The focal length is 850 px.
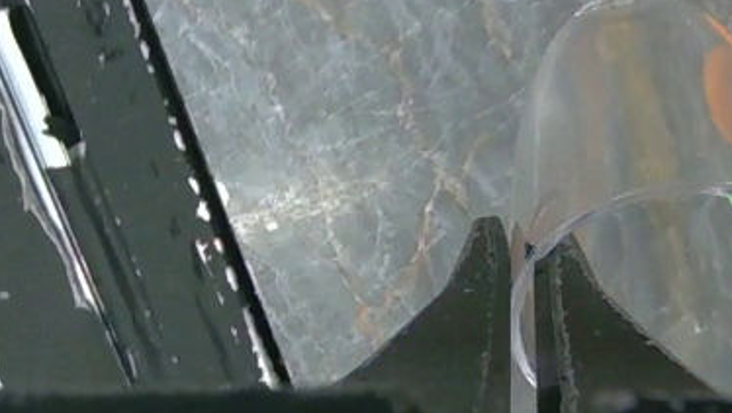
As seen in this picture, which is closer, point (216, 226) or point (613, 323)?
point (613, 323)

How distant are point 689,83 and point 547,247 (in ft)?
0.174

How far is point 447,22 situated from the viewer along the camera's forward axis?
37.0 centimetres

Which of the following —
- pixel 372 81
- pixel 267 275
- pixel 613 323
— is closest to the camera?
pixel 613 323

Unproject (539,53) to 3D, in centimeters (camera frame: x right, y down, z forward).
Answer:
(7.8, -6.8, 37.0)

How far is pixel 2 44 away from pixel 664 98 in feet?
1.044

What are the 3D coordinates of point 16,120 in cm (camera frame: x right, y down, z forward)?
(-14.5, -3.8, 39.3)

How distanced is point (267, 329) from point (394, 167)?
99 mm

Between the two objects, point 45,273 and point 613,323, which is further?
point 45,273

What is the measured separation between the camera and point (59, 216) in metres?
0.404

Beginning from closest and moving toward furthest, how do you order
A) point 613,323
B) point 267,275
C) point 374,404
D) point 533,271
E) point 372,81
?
point 374,404
point 613,323
point 533,271
point 372,81
point 267,275

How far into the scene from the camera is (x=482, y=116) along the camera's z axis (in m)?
0.380

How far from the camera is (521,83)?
374 millimetres

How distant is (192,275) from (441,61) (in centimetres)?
14.8

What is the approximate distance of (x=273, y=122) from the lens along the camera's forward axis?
0.388m

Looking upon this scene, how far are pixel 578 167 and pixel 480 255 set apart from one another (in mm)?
31

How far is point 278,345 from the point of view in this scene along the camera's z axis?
415mm

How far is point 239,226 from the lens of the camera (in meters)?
0.401

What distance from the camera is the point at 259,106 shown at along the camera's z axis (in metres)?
0.386

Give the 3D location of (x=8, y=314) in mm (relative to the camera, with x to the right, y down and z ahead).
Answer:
(-154, 46, 416)

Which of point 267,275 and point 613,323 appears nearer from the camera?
point 613,323

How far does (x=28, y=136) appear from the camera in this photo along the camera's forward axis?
39.5 cm

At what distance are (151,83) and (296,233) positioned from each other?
9.1 centimetres
